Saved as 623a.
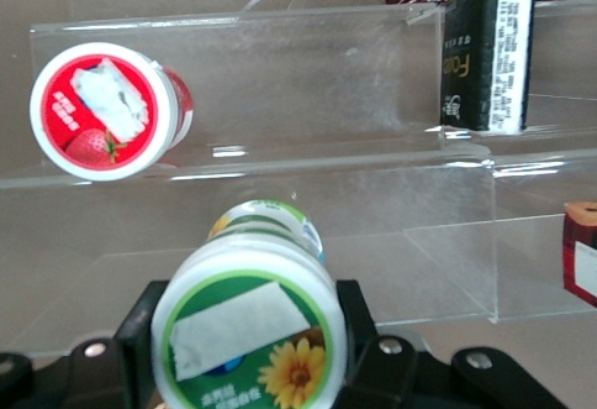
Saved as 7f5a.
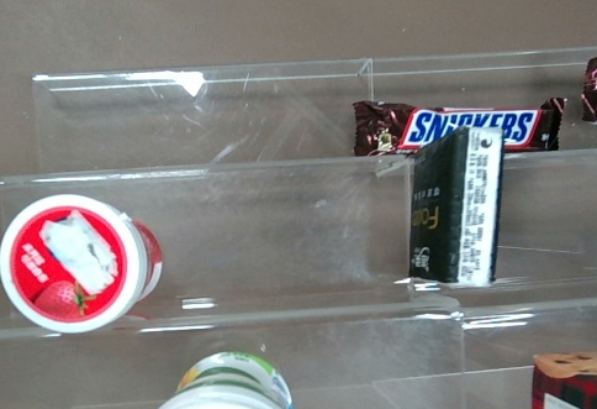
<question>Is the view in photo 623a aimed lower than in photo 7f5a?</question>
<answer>Yes</answer>
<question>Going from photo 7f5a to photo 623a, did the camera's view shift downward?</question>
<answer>Yes</answer>
